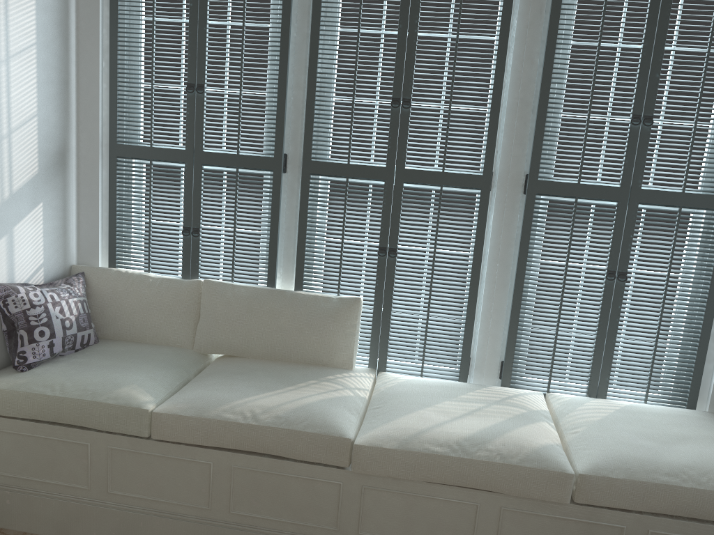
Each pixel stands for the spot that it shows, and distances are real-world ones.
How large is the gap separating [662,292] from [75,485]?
2597mm

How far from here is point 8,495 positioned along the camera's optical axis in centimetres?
251

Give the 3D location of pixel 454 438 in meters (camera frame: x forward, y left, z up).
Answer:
(2.26, -0.36, -0.62)

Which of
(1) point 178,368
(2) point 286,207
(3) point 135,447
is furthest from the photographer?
(2) point 286,207

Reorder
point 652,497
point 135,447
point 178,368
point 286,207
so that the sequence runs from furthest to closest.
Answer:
1. point 286,207
2. point 178,368
3. point 135,447
4. point 652,497

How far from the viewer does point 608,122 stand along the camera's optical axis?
2702 millimetres

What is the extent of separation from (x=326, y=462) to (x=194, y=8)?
2062 mm

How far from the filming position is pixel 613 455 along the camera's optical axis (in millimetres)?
2236

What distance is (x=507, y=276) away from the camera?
286 cm

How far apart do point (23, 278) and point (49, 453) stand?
0.78 metres

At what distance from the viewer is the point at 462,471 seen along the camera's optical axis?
218 cm

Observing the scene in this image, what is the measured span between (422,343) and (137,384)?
50.1 inches

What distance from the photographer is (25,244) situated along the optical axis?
2.72 meters

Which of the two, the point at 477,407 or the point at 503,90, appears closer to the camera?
the point at 477,407

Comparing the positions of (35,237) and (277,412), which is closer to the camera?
(277,412)

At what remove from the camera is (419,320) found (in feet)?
9.56

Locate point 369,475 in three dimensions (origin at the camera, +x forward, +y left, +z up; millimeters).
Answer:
(2266, -47, -763)

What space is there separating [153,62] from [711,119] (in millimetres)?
2459

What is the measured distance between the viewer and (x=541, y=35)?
266cm

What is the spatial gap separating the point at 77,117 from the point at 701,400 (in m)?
3.23

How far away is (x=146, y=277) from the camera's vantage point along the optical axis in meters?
3.01

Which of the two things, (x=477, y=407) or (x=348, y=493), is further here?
(x=477, y=407)

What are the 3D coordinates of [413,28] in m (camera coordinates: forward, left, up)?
(2.68, -0.24, 1.04)
